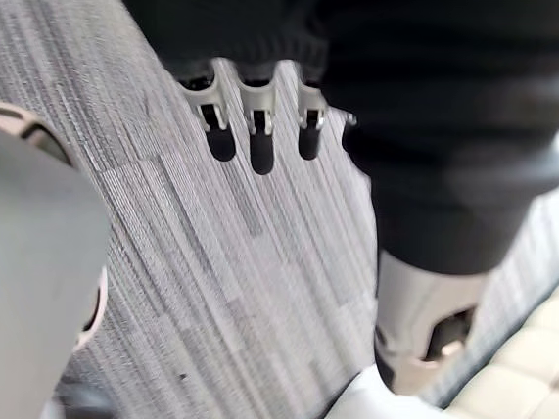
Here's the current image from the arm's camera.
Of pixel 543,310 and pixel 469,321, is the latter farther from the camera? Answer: No
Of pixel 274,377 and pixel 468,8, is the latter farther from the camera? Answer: No
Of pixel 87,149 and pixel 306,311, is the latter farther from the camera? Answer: Yes
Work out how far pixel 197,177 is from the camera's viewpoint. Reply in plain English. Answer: Depth: 622mm.
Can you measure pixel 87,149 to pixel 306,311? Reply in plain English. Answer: Straight line: 568mm.
